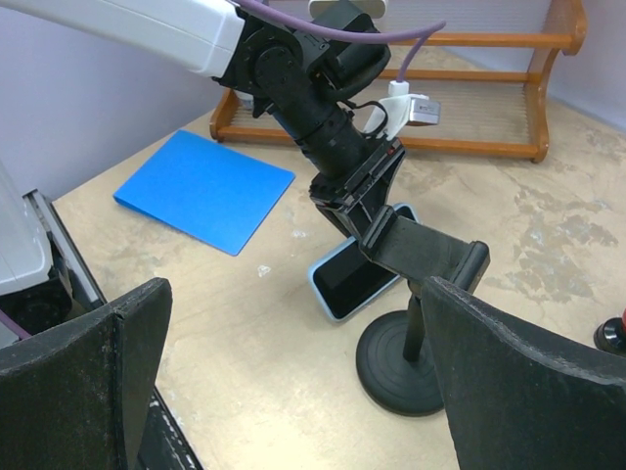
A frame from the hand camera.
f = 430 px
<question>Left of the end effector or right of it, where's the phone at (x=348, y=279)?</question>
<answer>The phone at (x=348, y=279)? right.</answer>
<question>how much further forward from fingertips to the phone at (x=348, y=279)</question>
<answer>Something like 19.6 cm.</answer>
